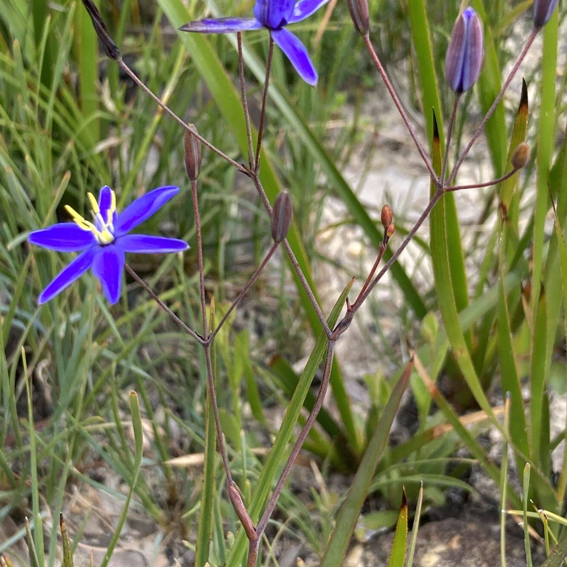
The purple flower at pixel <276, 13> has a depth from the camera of 21 cm.
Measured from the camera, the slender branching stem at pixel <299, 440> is 21 cm away.
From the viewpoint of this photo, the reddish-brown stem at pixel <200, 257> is 21 cm away.
